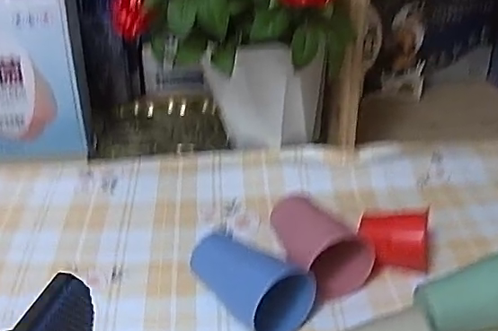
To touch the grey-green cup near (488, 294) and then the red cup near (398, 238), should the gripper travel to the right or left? left
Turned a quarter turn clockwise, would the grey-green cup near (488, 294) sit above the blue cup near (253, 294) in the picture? no
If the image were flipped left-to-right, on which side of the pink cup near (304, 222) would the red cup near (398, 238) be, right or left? left
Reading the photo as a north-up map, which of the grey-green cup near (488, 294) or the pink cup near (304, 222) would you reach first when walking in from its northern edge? the pink cup
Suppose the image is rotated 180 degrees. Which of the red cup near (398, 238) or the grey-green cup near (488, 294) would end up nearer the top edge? the grey-green cup
